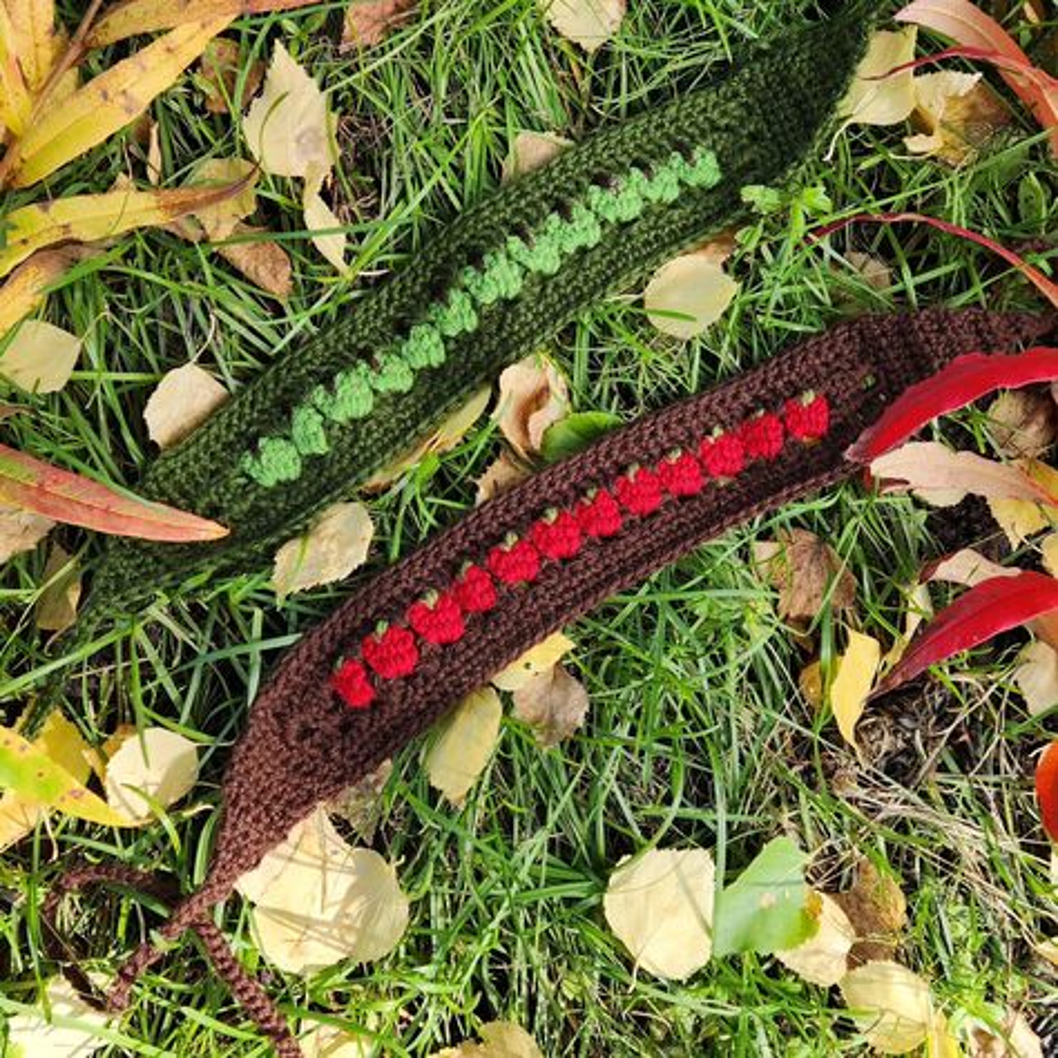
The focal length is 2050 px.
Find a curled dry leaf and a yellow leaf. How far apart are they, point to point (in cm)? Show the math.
Curled dry leaf: at (324, 900), depth: about 78.0 cm
Yellow leaf: at (108, 103), depth: about 75.5 cm
Offset across the image: about 30.8 cm
Depth offset = 78.0 - 75.5 = 2.5 cm
Straight-line distance = sqrt(offset across the image^2 + depth offset^2) = sqrt(30.8^2 + 2.5^2) = 30.9 cm
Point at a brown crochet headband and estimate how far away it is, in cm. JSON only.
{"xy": [536, 588], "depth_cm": 79.6}
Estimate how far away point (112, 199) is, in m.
0.760
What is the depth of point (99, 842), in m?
0.778
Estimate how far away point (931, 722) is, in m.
0.830
